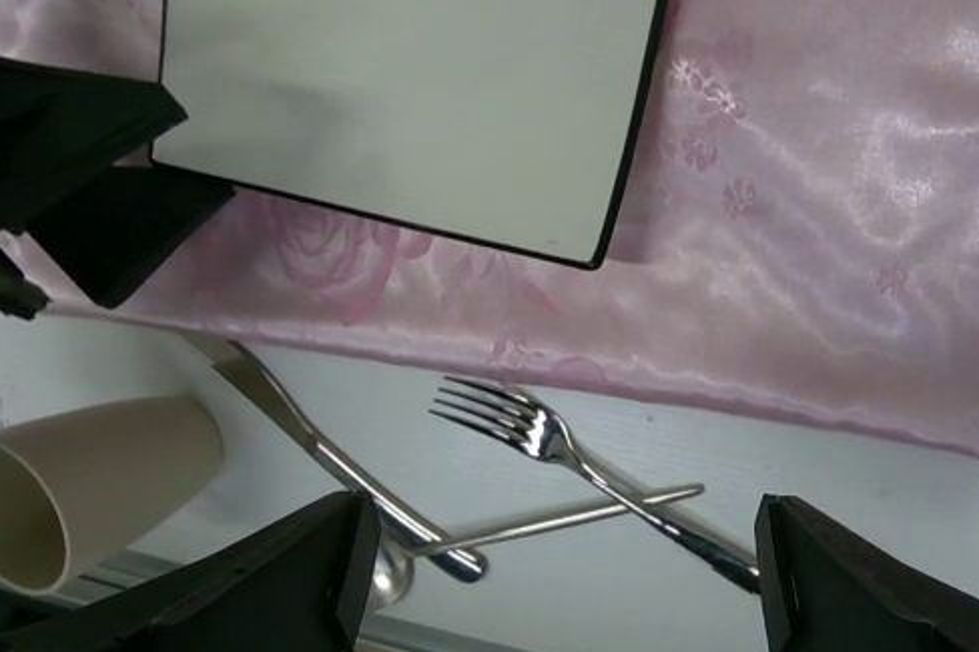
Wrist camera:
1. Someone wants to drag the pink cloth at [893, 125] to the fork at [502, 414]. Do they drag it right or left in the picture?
Left
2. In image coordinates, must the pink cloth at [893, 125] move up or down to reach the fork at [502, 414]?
Down
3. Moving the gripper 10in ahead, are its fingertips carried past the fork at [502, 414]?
Yes
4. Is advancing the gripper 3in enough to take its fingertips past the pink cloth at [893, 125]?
No
